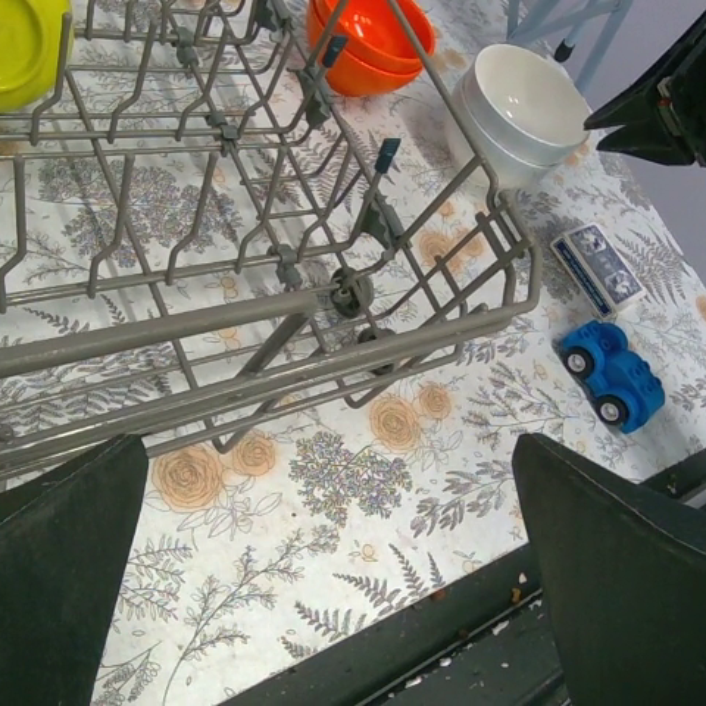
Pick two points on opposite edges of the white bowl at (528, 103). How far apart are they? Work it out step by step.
True size ≈ 11.7 cm
Edges: (478, 54), (574, 149)
Size in the image = √((574 - 478)² + (149 - 54)²) = 135 px
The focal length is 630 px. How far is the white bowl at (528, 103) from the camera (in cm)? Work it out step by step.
Distance = focal length · true size / size in the image = 630 · 11.7 / 135 = 54.6 cm
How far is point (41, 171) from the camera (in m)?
0.39
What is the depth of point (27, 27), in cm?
32.2
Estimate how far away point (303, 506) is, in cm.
37.3
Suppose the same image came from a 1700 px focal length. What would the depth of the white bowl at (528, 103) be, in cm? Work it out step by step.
Distance = focal length · true size / size in the image = 1700 · 11.7 / 135 = 147.3 cm
